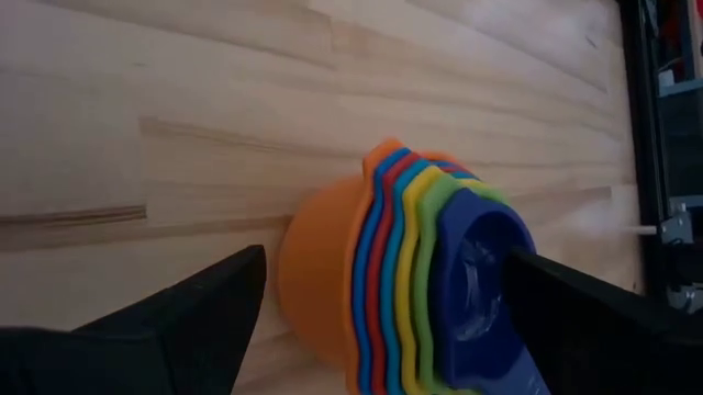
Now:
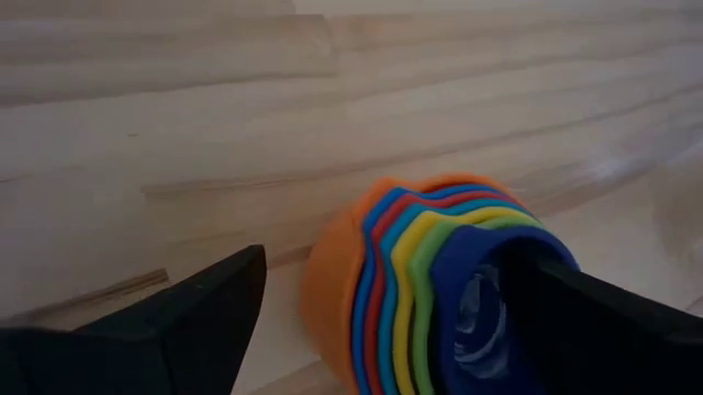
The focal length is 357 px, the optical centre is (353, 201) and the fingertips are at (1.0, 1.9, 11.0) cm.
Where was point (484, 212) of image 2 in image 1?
[474, 183]
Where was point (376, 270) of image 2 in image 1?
[384, 210]
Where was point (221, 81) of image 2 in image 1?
[231, 40]
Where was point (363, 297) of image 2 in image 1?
[368, 237]
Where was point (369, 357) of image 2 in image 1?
[371, 294]
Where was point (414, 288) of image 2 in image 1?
[421, 225]
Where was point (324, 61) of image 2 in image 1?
[324, 54]
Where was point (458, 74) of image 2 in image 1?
[430, 98]
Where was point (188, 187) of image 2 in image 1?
[186, 130]
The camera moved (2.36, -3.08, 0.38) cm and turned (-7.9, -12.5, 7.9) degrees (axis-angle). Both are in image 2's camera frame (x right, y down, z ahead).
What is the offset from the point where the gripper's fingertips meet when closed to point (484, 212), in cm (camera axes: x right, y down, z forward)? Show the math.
Match in image 1: (474, 183)
Lens distortion: small
Corrected for the turn = (474, 183) rotated by (7.9, 12.5, -7.9) degrees = (565, 104)
Disparity in y = 104 - 212 = -108 px
Pixels from centre = 104 - 201 = -97 px
Depth = (focal length · move down - pixels from centre · move ahead) / disparity = (357 · (-3.08) - (-97) · 0.38) / (-108) = (-1099.56 - (-36.86)) / (-108) = -1062.7 / (-108) = 9.8 cm
Right of the camera = (x - centre x) · depth / focal length = (484 - 353) · 9.8 / 357 = 3.6 cm
Down from the camera = (y - centre y) · depth / focal length = (212 - 201) · 9.8 / 357 = 0.3 cm
Offset = (right, down, depth) - fingertips = (3.6, 0.3, 9.8) - (1.0, 1.9, 11.0) = (2.6, -1.6, -1.2) cm
If I closed now, would that point be between the fingertips? no
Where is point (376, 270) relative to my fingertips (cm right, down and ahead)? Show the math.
Match in image 1: (384, 210)
Lens distortion: small
Corrected for the turn = (384, 210) rotated by (7.9, 12.5, -7.9) degrees = (463, 150)
Disparity in y = 150 - 270 = -120 px
Pixels from centre = 150 - 201 = -51 px
Depth = (focal length · move down - pixels from centre · move ahead) / disparity = (357 · (-3.08) - (-51) · 0.38) / (-120) = (-1099.56 - (-19.38)) / (-120) = -1080.18 / (-120) = 9.0 cm
Right of the camera = (x - centre x) · depth / focal length = (376 - 353) · 9.0 / 357 = 0.6 cm
Down from the camera = (y - centre y) · depth / focal length = (270 - 201) · 9.0 / 357 = 1.7 cm
Offset = (right, down, depth) - fingertips = (0.6, 1.7, 9.0) - (1.0, 1.9, 11.0) = (-0.4, -0.2, -2.0) cm
If I closed now, would that point be between the fingertips? yes
